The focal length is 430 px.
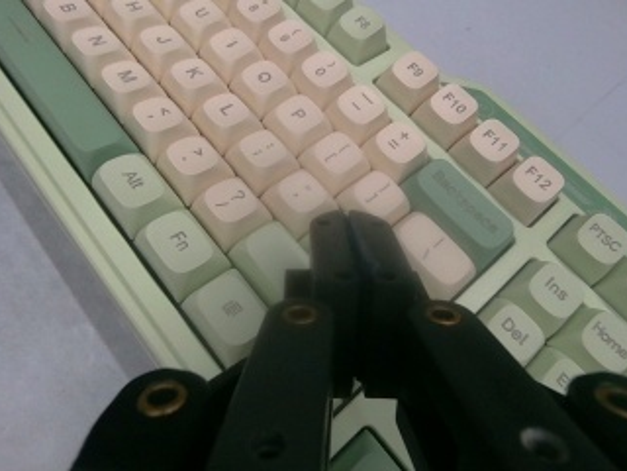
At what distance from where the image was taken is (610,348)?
11.8 cm

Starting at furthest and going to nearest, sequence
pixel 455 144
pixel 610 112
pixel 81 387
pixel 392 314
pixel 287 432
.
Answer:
pixel 610 112 > pixel 455 144 > pixel 81 387 > pixel 392 314 > pixel 287 432

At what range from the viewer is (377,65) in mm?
162

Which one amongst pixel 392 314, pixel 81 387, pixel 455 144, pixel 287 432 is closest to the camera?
pixel 287 432

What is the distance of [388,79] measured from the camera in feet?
0.505

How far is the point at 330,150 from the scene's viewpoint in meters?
0.136

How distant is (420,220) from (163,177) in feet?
0.257

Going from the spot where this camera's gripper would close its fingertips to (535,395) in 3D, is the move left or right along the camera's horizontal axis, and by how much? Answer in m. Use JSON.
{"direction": "right", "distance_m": 0.020}

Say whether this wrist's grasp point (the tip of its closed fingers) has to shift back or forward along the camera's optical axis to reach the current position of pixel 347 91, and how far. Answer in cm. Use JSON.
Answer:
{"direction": "forward", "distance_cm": 3.3}

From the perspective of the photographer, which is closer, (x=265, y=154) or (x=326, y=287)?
(x=326, y=287)

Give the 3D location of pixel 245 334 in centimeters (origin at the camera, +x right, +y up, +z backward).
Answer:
(-1.7, -2.4, -10.5)

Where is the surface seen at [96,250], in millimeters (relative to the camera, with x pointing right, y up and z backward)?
(-60, -4, -117)

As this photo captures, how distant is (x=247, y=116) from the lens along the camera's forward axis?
5.38 inches

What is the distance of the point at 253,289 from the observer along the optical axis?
0.114 metres

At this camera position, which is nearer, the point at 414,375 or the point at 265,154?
the point at 414,375

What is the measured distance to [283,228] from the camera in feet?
0.398

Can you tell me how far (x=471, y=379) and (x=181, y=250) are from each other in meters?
0.081

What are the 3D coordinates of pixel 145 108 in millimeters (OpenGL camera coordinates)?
(-52, 39, -131)

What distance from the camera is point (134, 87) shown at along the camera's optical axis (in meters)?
0.134

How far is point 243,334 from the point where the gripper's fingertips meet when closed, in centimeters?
3.2

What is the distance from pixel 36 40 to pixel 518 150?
0.164 m

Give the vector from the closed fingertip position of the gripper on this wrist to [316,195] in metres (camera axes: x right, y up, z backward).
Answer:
(-0.007, 0.018, -0.015)

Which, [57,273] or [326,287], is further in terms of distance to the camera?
[57,273]

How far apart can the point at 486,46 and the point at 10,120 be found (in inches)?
9.02

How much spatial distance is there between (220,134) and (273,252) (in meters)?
0.044

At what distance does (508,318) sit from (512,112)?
8.7cm

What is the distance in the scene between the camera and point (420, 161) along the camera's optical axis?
140 millimetres
